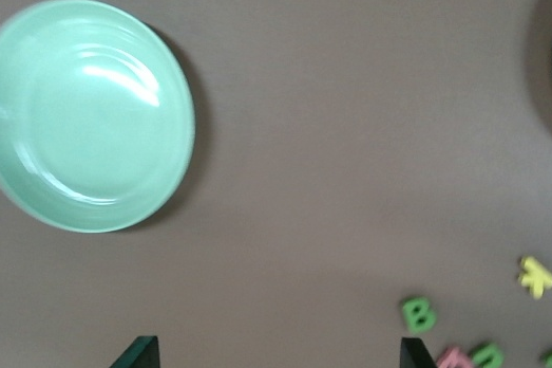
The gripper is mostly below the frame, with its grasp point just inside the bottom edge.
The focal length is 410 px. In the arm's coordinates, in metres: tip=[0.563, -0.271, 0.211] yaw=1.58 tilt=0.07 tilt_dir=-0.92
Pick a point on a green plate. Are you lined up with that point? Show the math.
Green plate: pixel (82, 110)
Spot straight below the gripper: (307, 240)
Gap right in the picture ≈ -0.205 m
Gap up in the picture ≈ 0.125 m
Picture right, in the arm's axes = (cos(yaw), sin(yaw)) = (cos(1.58), sin(1.58)) = (-0.009, 1.000)
Picture up, in the arm's axes = (-sin(yaw), cos(yaw)) = (-1.000, -0.009)
Move = gap right * picture right + gap up * picture up = -0.205 * (-0.009, 1.000) + 0.125 * (-1.000, -0.009) = (-0.123, -0.206) m
New position = tip + move = (0.563, -0.271) + (-0.123, -0.206) = (0.440, -0.477) m
Length of the move = sqrt((-0.123)^2 + (-0.206)^2) = 0.240 m
Lined up (within 0.02 m)? 0.240 >= 0.02, so no
